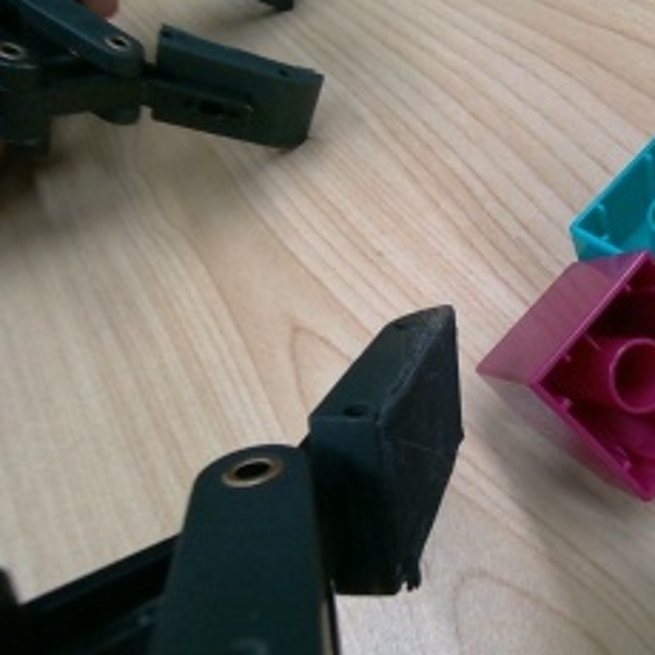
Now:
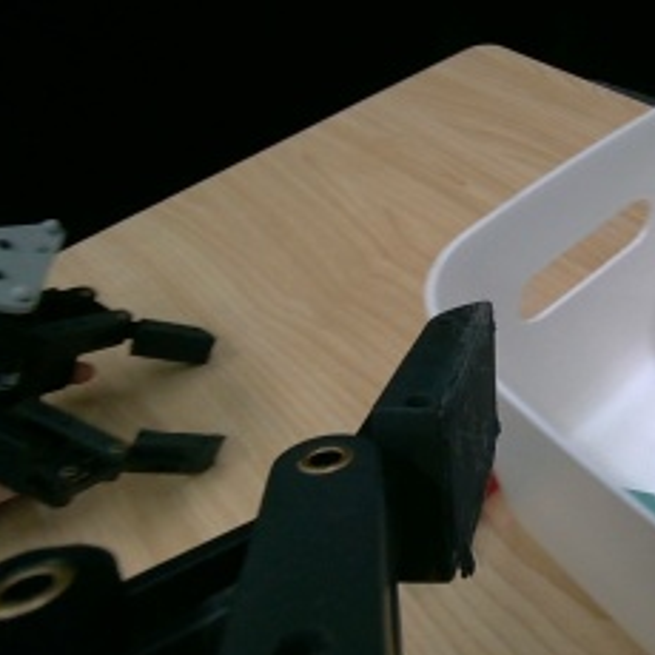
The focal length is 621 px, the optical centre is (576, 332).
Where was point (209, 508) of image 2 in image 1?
[301, 201]
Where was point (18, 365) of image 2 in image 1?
out of view
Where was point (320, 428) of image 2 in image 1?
[486, 81]
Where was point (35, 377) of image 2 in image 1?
out of view
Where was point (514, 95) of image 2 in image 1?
out of view
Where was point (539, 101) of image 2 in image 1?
out of view
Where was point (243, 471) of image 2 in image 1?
[356, 147]
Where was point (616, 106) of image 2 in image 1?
out of view
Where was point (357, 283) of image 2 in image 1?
out of view
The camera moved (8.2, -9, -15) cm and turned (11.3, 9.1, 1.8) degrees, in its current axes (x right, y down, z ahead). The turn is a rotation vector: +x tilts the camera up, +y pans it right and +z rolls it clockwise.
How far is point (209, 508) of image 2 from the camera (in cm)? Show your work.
Match in image 1: (301, 201)
Lens distortion: small
With the camera's turn undone = (301, 201) rotated by (-11.3, -9.1, -1.8) degrees = (178, 330)
Parallax in y = 330 - 508 = -178 px
Pixels from centre = 330 - 332 = -2 px
Depth = (focal length * move down - pixels from centre * move ahead) / parallax = (621 * (-9) - (-2) * (-15)) / (-178) = (-5589 - 30) / (-178) = -5619 / (-178) = 31.6 cm
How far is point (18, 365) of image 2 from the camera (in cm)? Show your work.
Match in image 1: out of view, so can't triangulate
Estimated depth ~ 28.2 cm
